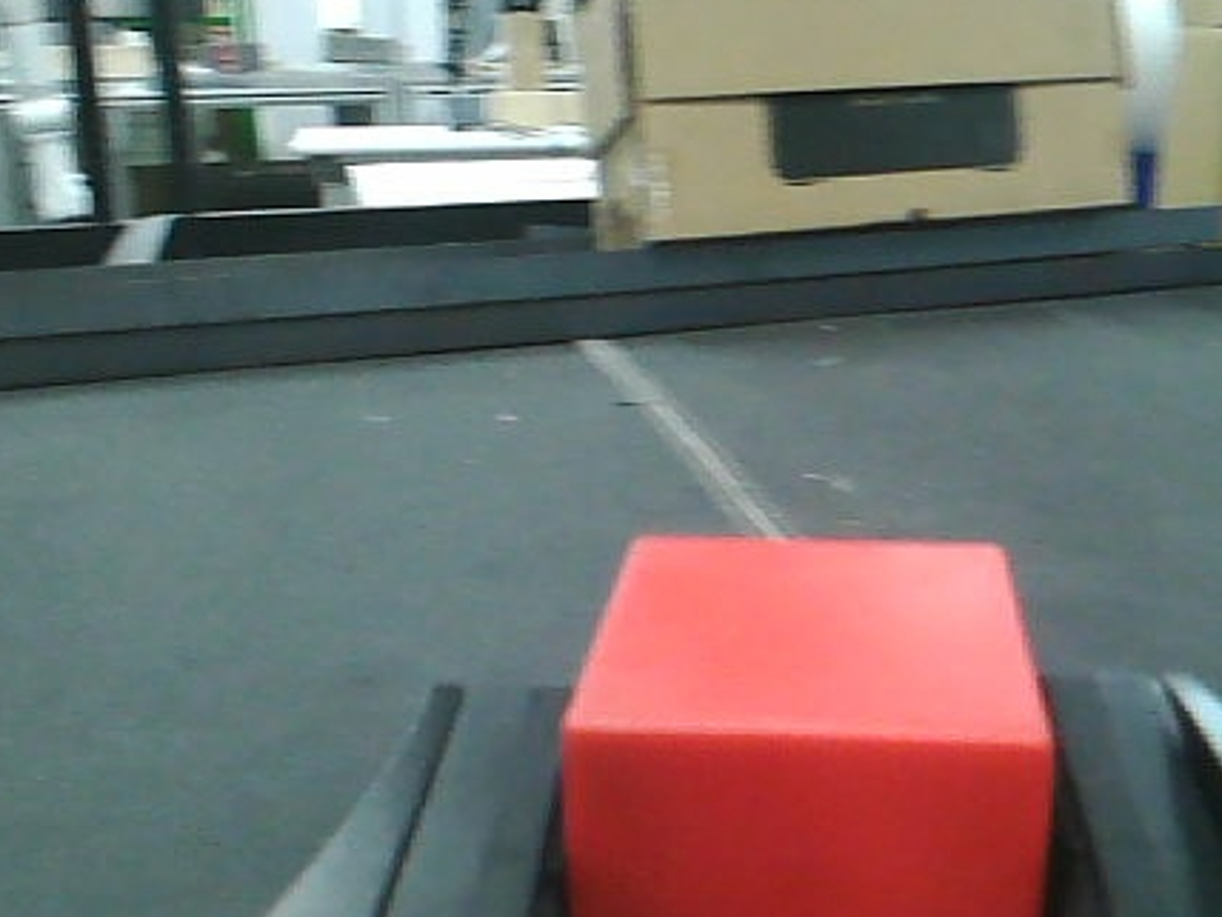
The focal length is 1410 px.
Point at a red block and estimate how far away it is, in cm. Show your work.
Pixel: (806, 735)
Edge pixels: (566, 831), (1046, 831)
Apparent size = 1046 - 566 = 480 px
True size ≈ 3.3 cm
Depth = focal length · true size / apparent size = 1410 · 3.3 / 480 = 9.7 cm
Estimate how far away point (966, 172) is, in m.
1.388
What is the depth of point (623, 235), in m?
1.400
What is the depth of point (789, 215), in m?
1.335
